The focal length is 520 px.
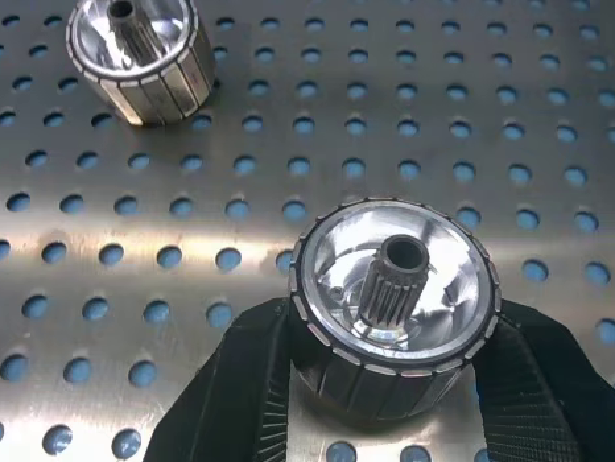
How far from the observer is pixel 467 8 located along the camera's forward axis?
0.592 feet

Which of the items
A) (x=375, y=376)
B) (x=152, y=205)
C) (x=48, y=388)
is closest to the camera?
(x=375, y=376)

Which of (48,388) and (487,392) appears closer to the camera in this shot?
(487,392)

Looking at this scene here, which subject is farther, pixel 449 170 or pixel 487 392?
pixel 449 170

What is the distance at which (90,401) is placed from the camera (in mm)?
114

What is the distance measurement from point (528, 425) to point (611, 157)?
0.10m

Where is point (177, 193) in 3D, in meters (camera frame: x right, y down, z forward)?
(-0.035, -0.010, 0.143)

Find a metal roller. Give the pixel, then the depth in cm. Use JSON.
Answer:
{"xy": [393, 283], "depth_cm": 8.2}

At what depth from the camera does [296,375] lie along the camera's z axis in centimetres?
11.4

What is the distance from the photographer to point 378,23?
17.8 centimetres

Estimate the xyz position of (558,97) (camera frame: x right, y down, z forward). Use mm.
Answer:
(77, -41, 159)

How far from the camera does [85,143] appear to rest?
155 mm

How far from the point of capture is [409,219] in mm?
96

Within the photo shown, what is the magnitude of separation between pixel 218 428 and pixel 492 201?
102 millimetres

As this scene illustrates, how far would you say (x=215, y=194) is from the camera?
0.14 metres

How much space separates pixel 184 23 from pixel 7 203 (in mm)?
69

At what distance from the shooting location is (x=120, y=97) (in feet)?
0.47

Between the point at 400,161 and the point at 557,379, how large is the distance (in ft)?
0.29
